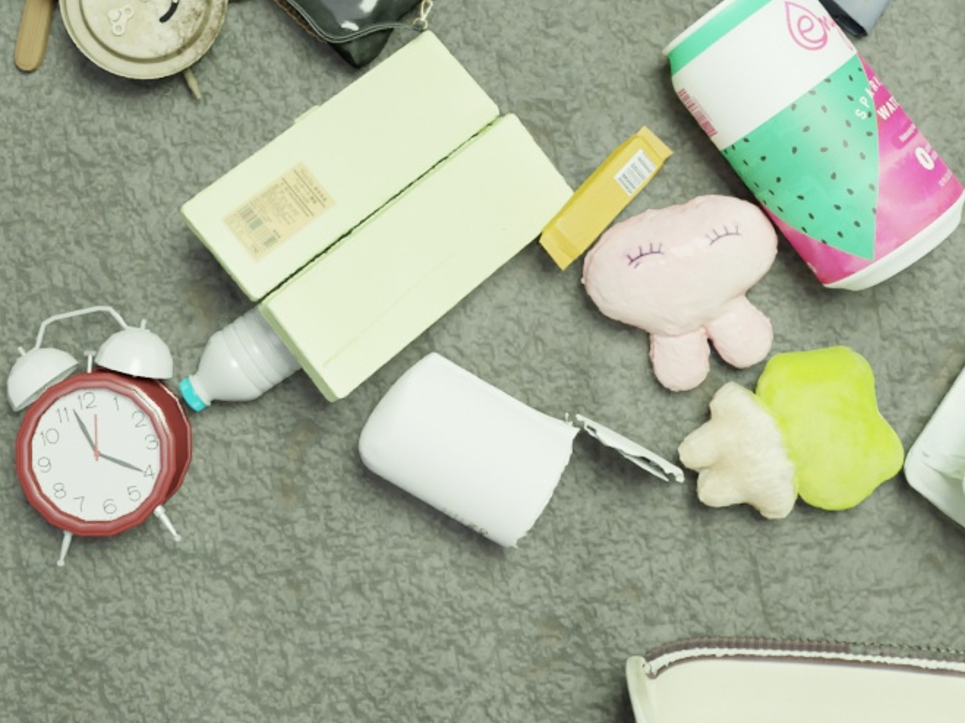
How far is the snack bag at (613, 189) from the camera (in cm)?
75.2
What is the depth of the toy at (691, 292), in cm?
74.7
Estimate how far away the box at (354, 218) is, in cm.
73.7
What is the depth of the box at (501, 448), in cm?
73.3
